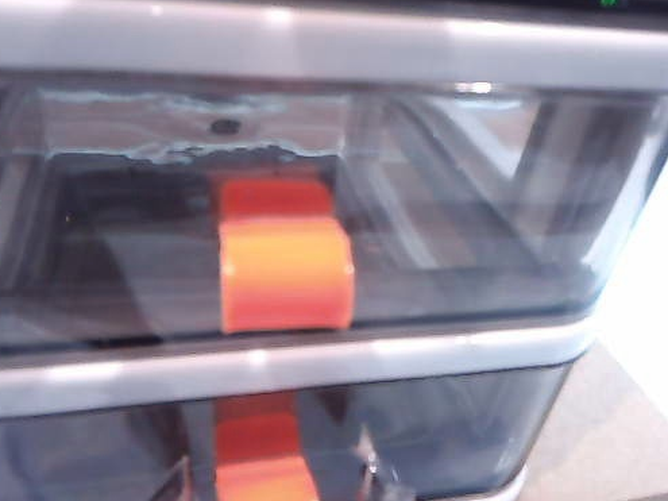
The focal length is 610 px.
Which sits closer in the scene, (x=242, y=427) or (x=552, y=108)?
(x=552, y=108)

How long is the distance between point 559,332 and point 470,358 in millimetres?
17

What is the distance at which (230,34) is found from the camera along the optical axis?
0.224 feet

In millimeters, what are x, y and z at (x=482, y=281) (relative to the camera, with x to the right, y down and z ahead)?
(25, 5, 104)

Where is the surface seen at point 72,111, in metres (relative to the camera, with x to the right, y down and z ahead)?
(-0.030, -0.016, 0.070)

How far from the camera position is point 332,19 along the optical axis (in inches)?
2.77

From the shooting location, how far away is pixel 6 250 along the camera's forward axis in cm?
7.9

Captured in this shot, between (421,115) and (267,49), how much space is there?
2.3cm

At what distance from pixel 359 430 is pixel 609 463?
0.081 metres

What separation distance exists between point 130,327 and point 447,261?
0.163 ft

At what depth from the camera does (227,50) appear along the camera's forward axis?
0.069 m

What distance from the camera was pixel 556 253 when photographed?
105 mm

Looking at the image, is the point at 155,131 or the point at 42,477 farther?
the point at 42,477

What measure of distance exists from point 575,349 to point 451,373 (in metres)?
0.025

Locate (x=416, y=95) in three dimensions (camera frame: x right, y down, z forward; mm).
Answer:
(11, -20, 79)

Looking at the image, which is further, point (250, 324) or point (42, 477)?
point (42, 477)

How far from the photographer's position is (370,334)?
0.339 feet

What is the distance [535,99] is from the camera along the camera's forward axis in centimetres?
8.3

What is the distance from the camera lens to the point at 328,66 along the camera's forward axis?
0.073 m

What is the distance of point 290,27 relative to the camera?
0.070m

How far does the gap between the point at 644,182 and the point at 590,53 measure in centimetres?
3.0
